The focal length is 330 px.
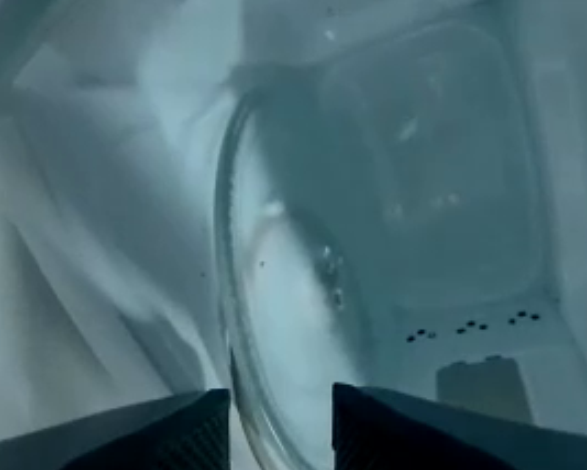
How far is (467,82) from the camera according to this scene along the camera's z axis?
0.230 meters

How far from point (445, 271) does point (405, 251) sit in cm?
4.4

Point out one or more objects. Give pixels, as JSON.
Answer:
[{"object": "clear round glass turntable plate", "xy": [269, 301]}]

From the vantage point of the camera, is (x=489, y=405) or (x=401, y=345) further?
(x=401, y=345)

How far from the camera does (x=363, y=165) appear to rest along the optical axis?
27.8cm

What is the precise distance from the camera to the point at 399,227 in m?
0.298

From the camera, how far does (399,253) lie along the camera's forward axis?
0.308m

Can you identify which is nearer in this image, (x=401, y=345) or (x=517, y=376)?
(x=517, y=376)

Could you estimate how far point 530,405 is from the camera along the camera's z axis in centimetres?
20.8

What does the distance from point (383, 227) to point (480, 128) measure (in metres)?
0.118

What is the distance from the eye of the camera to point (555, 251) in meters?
0.252

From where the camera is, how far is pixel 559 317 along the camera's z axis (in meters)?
0.259

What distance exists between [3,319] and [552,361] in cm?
35.5

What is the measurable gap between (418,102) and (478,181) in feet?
0.275

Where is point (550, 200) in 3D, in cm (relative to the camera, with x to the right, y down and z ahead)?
(21.4, -2.7, 24.0)

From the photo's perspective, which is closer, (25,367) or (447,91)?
(25,367)

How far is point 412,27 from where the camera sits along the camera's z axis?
218 millimetres

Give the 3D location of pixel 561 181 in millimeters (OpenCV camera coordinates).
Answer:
(212, -40, 222)
